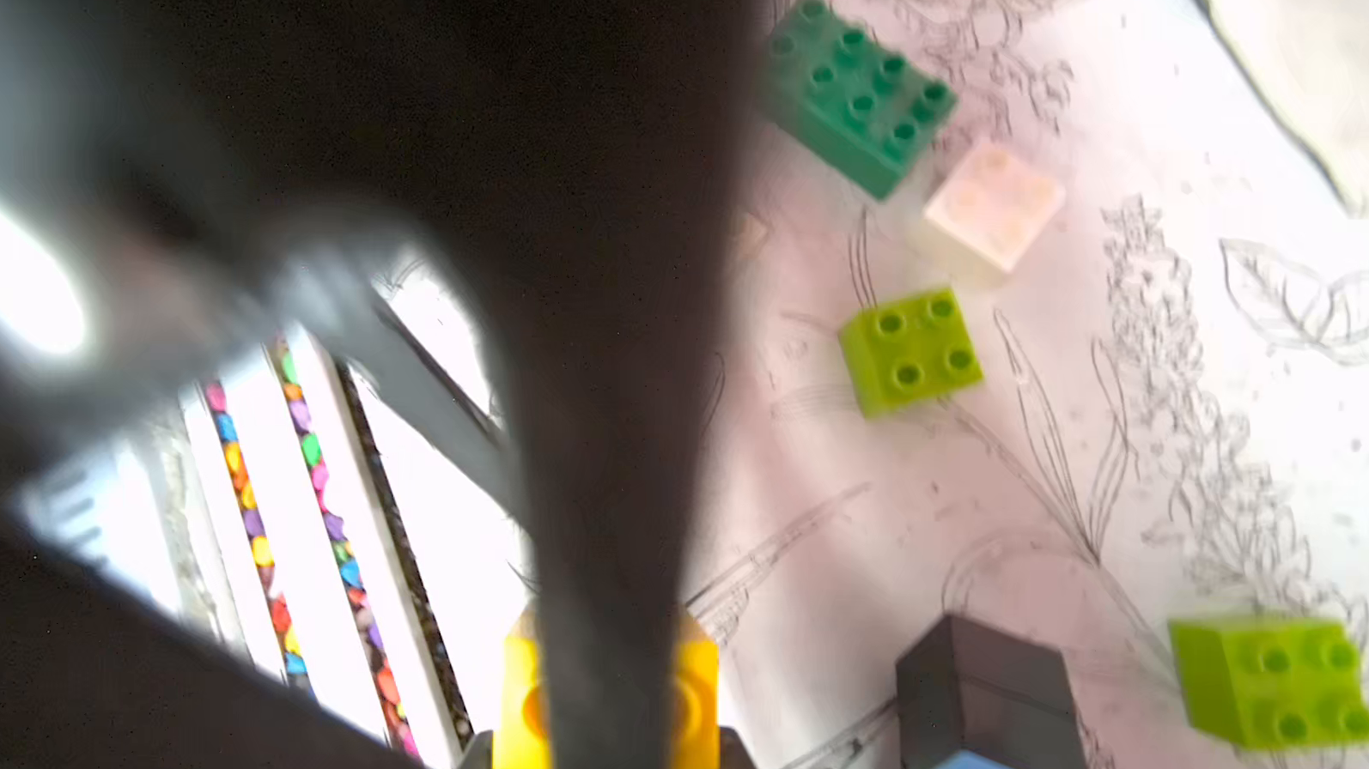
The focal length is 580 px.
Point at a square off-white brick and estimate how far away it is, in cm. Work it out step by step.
Position in the image: (998, 200)
Edges: (943, 183), (1029, 247)
Span in pixels = √((1029 − 943)² + (247 − 183)²) = 107 px
Actual span ≈ 3.2 cm
Distance from the camera = focal length × actual span / span in pixels = 580 × 3.2 / 107 = 17.3 cm
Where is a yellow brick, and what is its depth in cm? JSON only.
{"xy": [523, 765], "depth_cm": 8.0}
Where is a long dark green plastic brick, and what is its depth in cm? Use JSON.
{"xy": [843, 93], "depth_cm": 19.6}
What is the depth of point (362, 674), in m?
0.207
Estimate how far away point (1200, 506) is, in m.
0.186
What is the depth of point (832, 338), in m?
0.205
